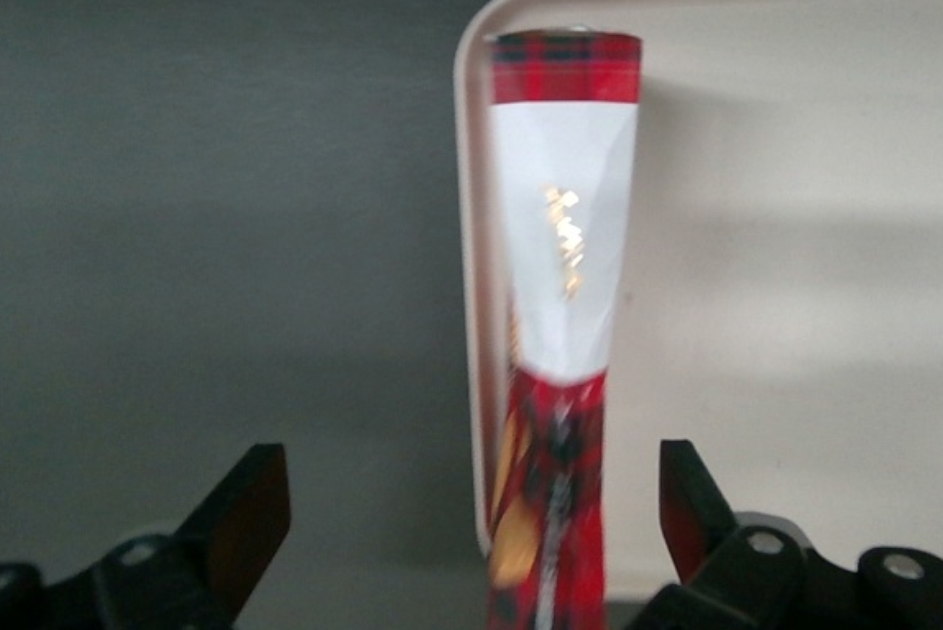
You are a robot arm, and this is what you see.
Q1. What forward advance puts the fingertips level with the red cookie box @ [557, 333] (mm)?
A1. About 9 mm, forward only.

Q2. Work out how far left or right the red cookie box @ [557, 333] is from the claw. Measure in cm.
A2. My estimate is 2.3 cm to the right.

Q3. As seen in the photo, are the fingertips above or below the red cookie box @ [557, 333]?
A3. The fingertips appear below the red cookie box @ [557, 333] in the photo.

